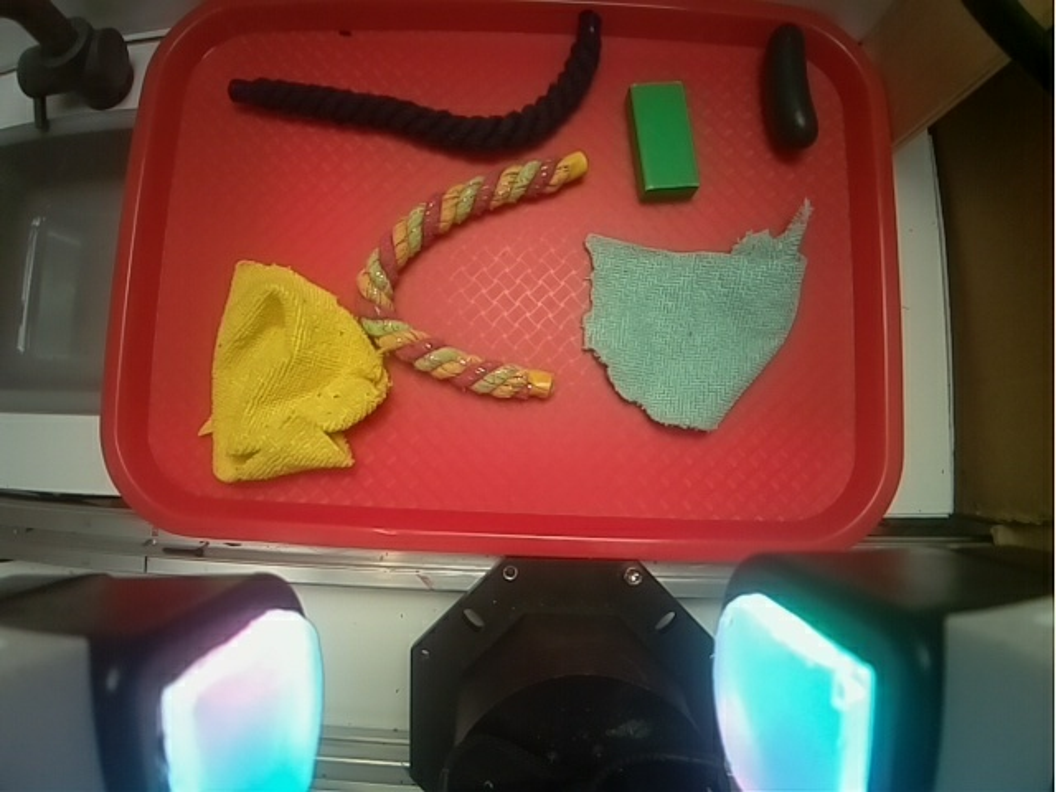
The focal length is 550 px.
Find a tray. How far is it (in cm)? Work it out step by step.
Position in the image: (573, 474)
Opposite edges: (115, 276), (896, 282)
Apparent span = √((896 − 115)² + (282 − 276)²) = 781 px
Actual span ≈ 42.7 cm
Distance from the camera = focal length × actual span / apparent span = 550 × 42.7 / 781 = 30.1 cm
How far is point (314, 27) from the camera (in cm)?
30.4
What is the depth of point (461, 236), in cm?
29.7
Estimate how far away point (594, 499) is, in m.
0.288
